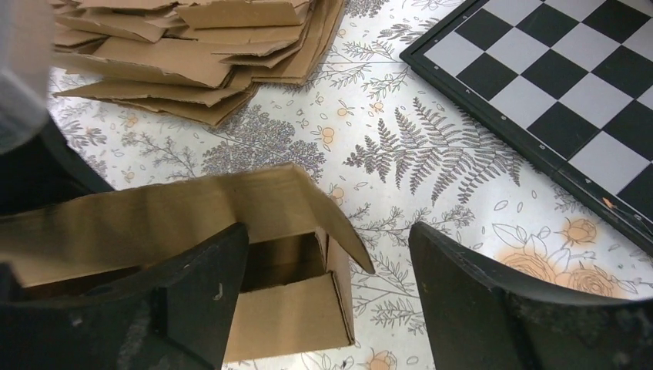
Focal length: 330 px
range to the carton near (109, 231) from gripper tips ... 9.5 centimetres.
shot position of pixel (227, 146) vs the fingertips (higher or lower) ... Higher.
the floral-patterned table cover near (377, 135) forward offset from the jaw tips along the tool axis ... 14.4 centimetres.
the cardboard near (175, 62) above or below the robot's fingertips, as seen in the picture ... Above.
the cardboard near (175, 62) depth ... 33.6 centimetres.
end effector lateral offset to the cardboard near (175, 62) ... Left: 15.6 centimetres.
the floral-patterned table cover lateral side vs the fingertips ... Right.
